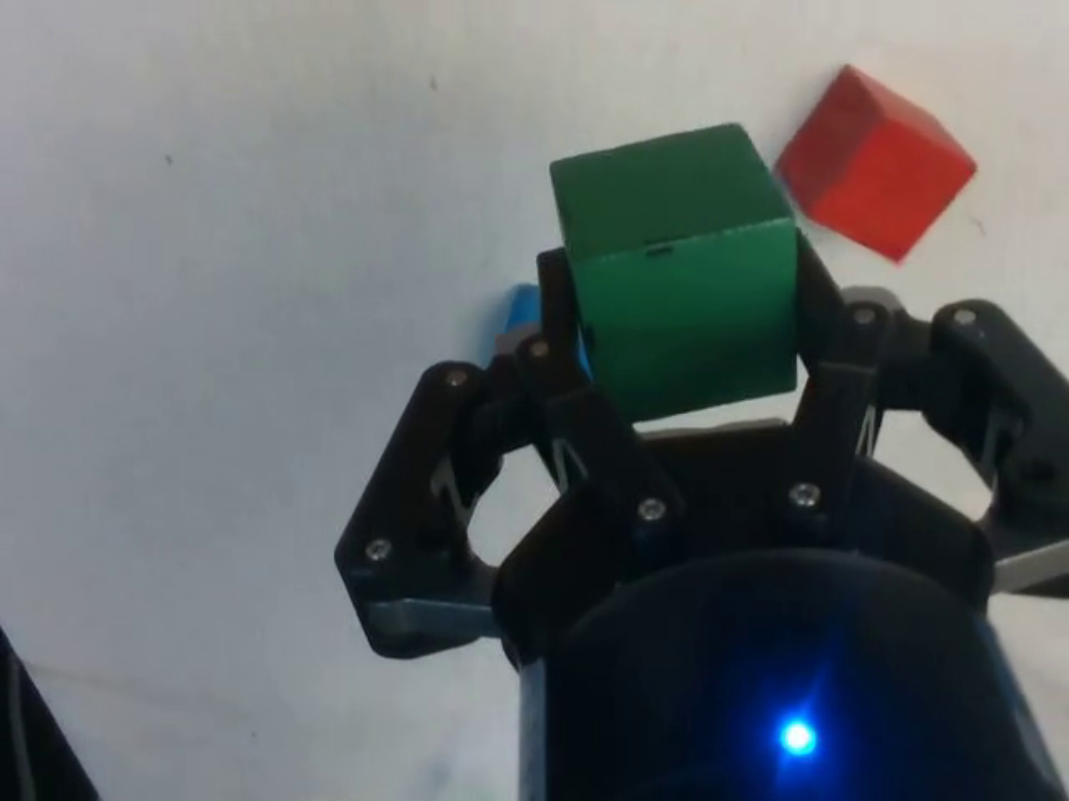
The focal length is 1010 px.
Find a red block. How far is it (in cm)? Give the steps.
Location: (874, 164)
Endpoints: (805, 120), (939, 215)
Apparent size = √((939 − 805)² + (215 − 120)²) = 164 px
True size ≈ 6.8 cm
Depth = focal length × true size / apparent size = 1010 × 6.8 / 164 = 41.9 cm
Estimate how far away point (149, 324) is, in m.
0.47
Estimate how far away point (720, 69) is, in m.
0.42
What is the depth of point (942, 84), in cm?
42.9
